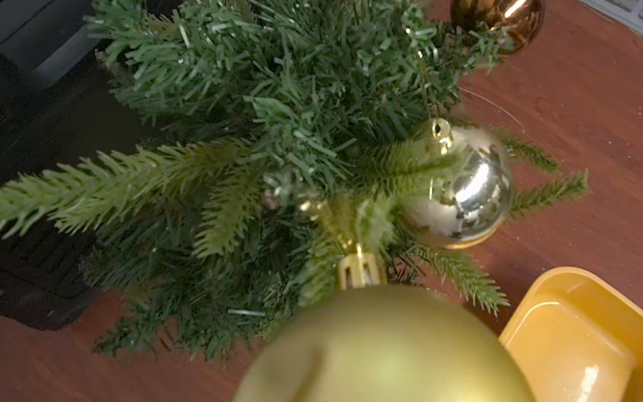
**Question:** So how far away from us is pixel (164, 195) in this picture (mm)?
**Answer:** 181 mm.

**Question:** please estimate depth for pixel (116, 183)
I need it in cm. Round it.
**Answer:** 15 cm.

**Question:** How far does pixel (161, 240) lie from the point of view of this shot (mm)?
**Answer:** 252 mm.

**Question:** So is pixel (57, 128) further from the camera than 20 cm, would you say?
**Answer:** Yes.

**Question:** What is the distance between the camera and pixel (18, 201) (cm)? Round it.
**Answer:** 13 cm.

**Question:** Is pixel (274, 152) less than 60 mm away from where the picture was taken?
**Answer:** No.

